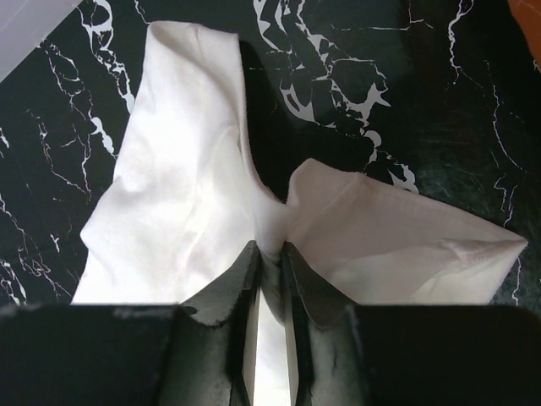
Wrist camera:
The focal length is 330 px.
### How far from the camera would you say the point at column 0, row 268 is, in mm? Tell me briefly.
About 295 millimeters from the camera.

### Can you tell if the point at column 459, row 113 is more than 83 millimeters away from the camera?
yes

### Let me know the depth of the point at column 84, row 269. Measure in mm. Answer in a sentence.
That's 247 millimeters.

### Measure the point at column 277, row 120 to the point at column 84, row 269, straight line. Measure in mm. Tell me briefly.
Around 183 millimeters.

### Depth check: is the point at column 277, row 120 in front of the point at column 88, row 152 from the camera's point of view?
yes

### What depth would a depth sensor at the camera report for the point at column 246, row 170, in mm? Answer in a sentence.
I'd estimate 174 millimeters.

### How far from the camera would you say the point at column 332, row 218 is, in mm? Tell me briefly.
171 millimeters from the camera.

